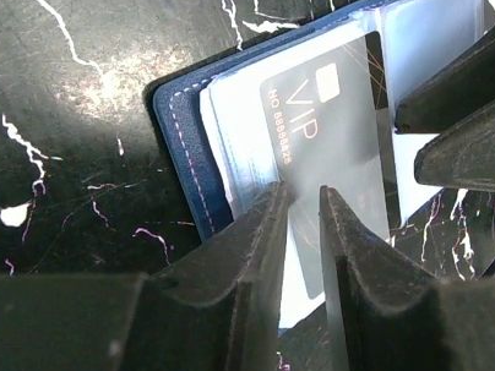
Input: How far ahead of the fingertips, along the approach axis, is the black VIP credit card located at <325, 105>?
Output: approximately 27 millimetres
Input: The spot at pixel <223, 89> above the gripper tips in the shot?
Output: yes
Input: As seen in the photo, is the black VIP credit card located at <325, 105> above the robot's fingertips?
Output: yes
